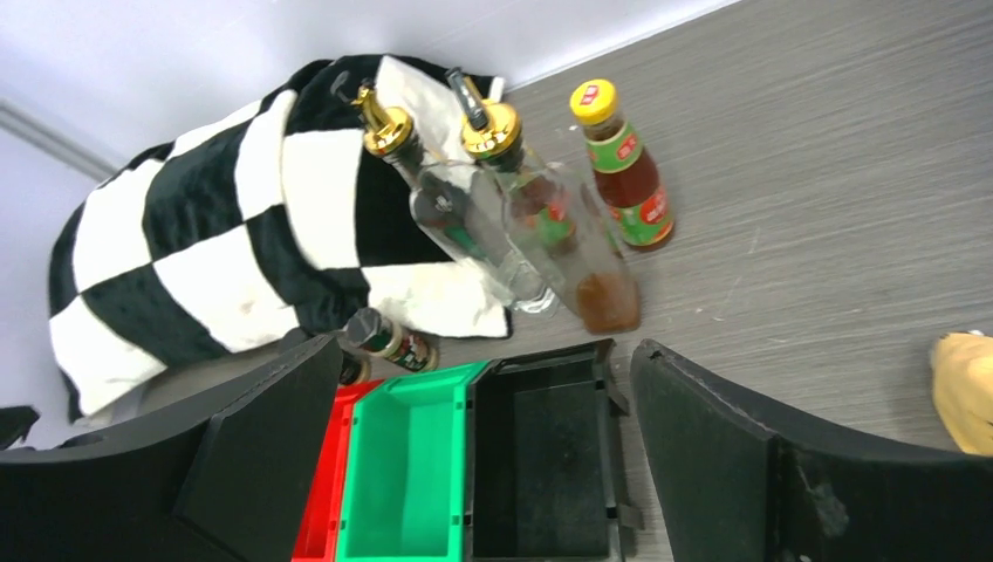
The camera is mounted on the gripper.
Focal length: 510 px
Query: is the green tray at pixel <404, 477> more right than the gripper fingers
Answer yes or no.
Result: no
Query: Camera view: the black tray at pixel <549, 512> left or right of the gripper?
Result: right
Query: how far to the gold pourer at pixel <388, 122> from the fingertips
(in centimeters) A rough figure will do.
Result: 22 cm
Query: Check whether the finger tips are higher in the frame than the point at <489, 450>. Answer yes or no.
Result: yes
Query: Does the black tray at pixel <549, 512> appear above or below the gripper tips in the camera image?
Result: below
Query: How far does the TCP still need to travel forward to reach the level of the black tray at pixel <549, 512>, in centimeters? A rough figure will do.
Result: 5 cm
